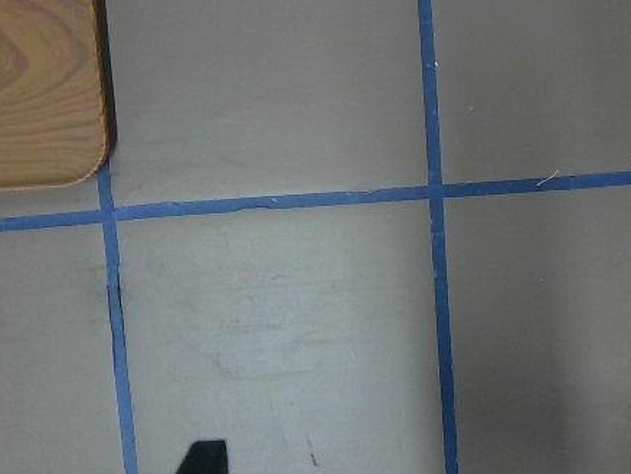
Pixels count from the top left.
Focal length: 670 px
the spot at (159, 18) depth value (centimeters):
49
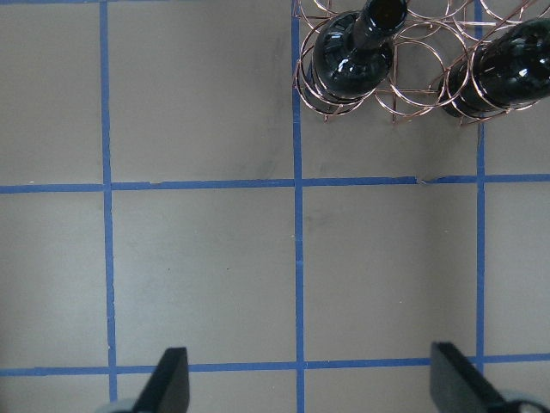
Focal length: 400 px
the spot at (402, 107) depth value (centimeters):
51
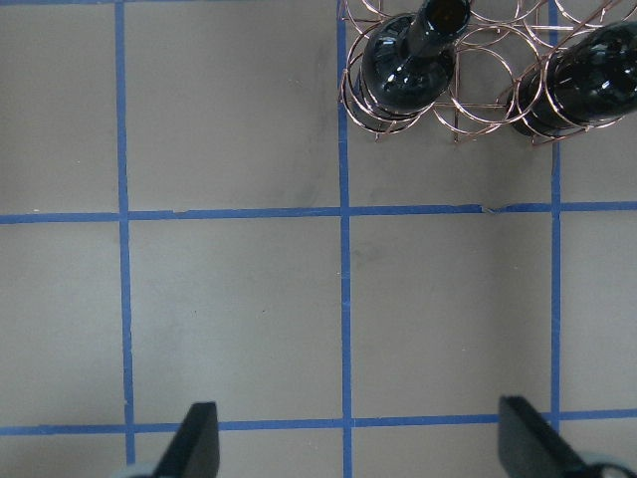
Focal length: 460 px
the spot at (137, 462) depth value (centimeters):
52
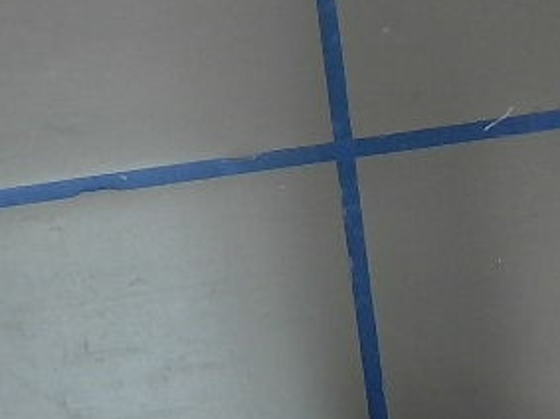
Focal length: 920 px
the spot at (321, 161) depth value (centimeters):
49
